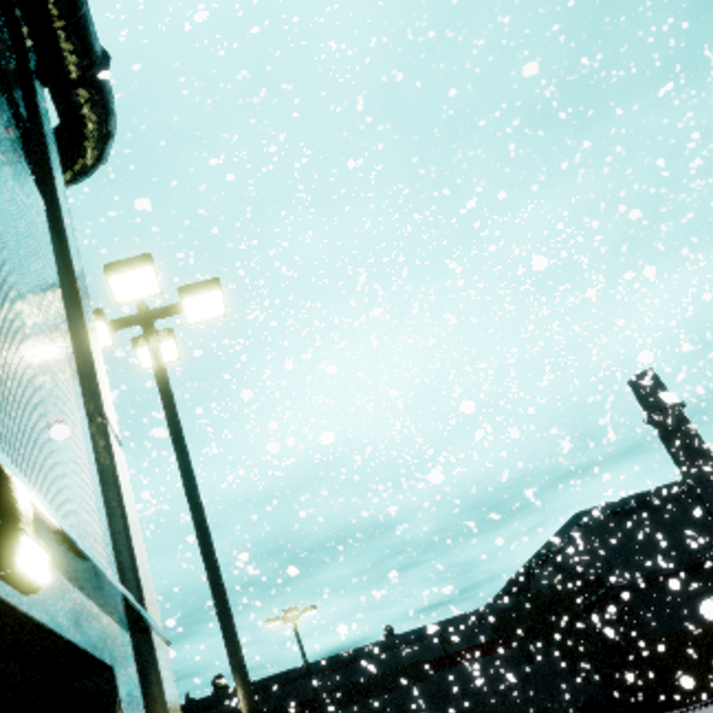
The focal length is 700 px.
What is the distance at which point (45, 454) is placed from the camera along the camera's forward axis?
17.3ft

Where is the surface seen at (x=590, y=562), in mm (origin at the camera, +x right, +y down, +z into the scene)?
(19475, 17887, 61876)

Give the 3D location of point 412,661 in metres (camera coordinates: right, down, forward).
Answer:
(3.91, 23.29, 52.52)

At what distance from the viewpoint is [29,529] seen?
3924 mm

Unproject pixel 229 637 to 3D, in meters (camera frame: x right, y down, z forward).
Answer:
(-1.54, 3.35, 7.97)

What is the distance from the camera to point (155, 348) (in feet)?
33.0

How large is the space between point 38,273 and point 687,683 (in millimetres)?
8902

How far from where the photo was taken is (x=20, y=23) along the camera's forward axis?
37.3ft

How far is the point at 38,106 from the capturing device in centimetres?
1061

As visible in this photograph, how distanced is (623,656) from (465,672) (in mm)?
16085

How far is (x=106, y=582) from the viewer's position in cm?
510

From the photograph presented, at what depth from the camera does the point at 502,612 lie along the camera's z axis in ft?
180

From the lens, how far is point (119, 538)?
7.07 meters

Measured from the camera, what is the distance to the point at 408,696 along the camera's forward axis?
5113 centimetres
